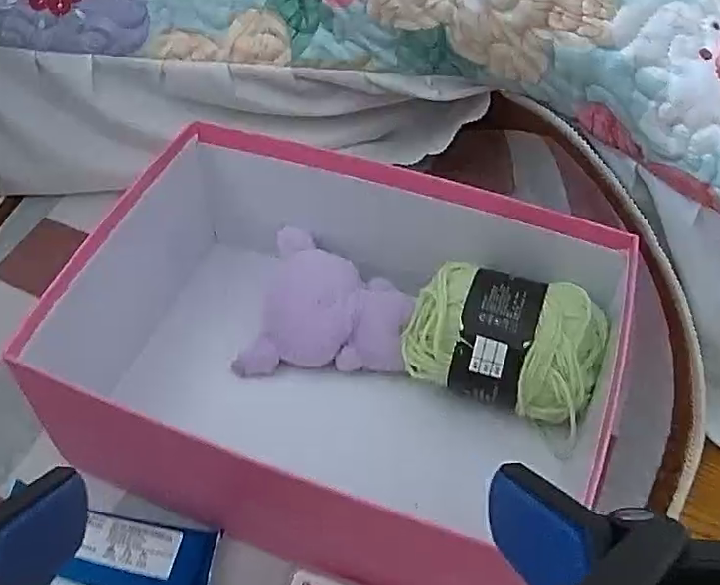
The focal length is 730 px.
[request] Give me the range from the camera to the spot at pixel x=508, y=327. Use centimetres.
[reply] 40.4 centimetres
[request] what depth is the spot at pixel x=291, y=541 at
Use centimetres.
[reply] 35.4 centimetres
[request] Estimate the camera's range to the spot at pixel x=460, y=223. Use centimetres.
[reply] 43.7 centimetres
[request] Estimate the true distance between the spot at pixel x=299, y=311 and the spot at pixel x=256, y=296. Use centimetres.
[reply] 6.4 centimetres
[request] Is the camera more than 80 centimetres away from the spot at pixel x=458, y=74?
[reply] No
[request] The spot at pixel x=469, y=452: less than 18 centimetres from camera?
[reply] No
